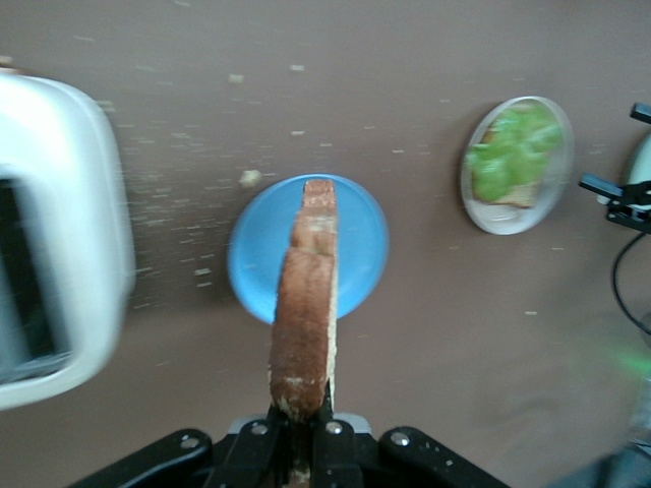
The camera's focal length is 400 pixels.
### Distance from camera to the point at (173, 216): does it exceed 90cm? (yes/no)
No

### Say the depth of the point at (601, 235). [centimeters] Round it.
Maybe 72cm.

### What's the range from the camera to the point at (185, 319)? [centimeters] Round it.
Estimated at 47cm.

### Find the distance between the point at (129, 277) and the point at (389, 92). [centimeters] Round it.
About 37cm.

